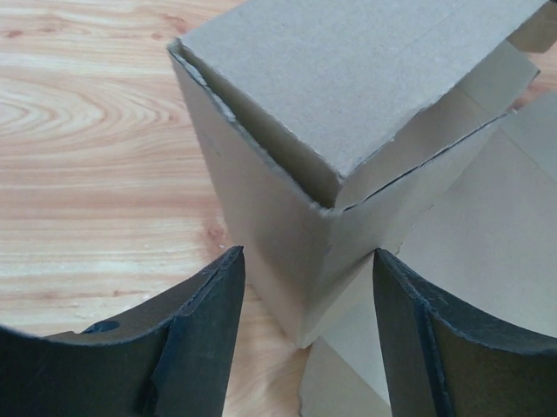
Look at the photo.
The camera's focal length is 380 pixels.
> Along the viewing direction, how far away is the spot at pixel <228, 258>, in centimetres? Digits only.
13.1
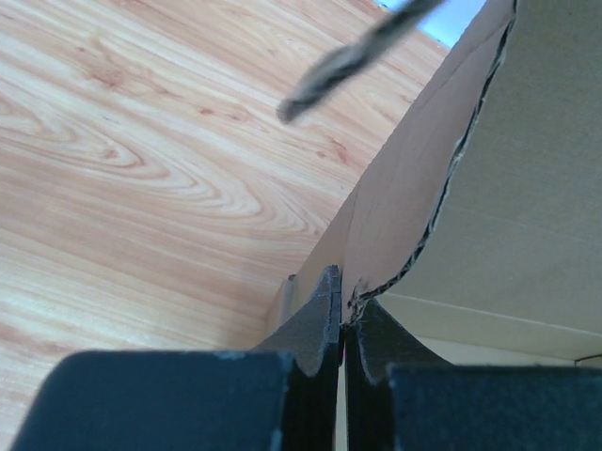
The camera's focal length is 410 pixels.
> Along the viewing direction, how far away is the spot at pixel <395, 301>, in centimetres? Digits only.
22.6
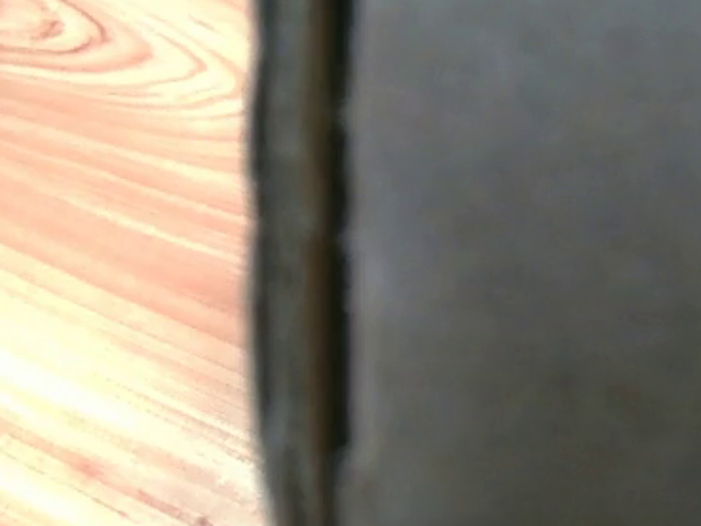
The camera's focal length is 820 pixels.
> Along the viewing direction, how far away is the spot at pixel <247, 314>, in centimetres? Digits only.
23.9
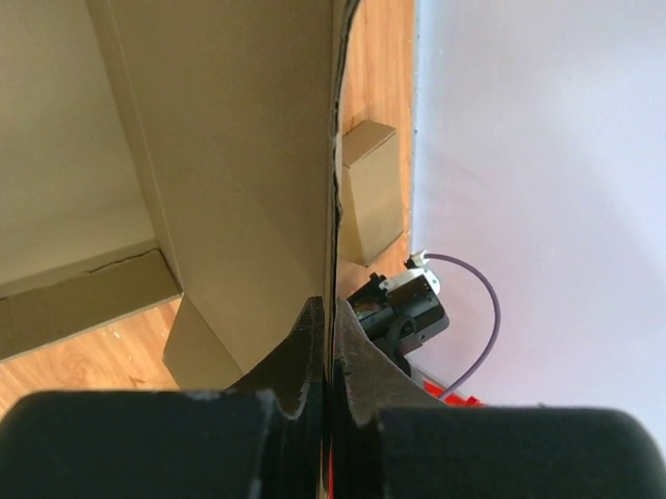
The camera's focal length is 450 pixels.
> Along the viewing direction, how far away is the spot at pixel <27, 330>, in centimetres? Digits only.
31.6
